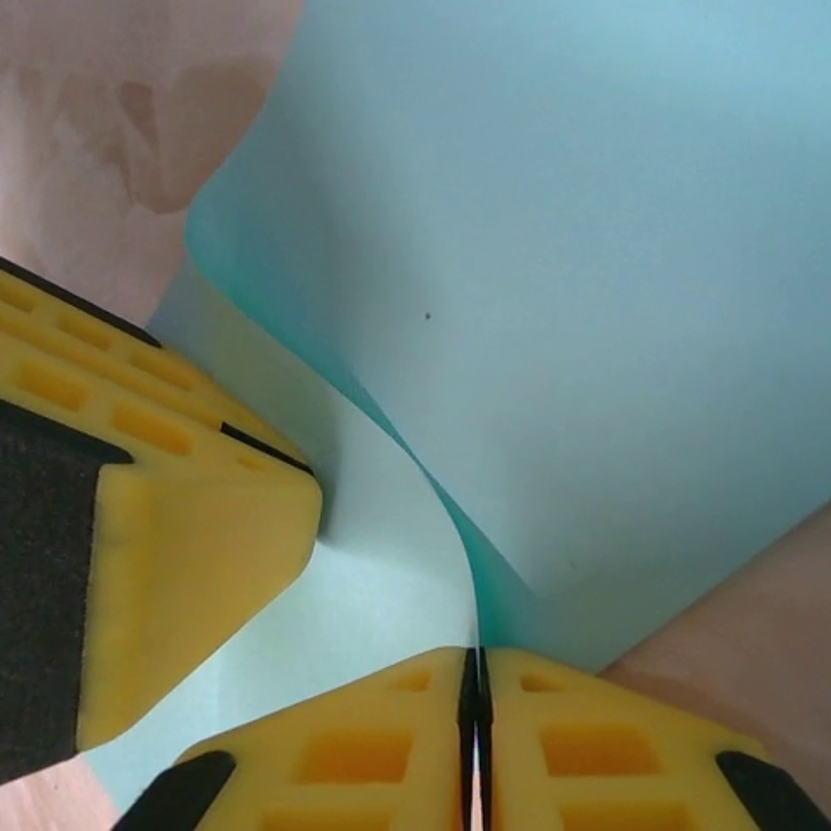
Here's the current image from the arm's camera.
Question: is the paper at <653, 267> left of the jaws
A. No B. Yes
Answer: A.

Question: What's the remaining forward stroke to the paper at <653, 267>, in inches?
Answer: 0.4 inches

